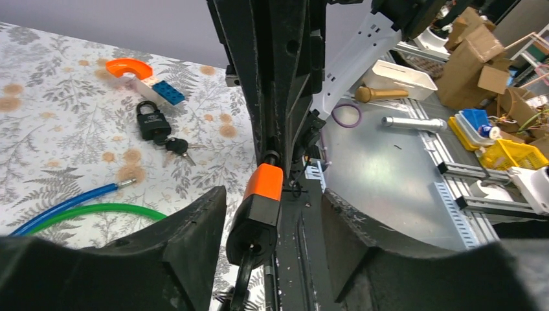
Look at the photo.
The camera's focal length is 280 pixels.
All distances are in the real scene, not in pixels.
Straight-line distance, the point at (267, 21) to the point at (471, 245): 73cm.
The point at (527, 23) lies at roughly 369cm from the camera.
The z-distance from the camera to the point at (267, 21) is 16cm.
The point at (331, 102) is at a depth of 50cm.
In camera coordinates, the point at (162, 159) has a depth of 53cm.
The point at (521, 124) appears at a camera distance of 277cm.
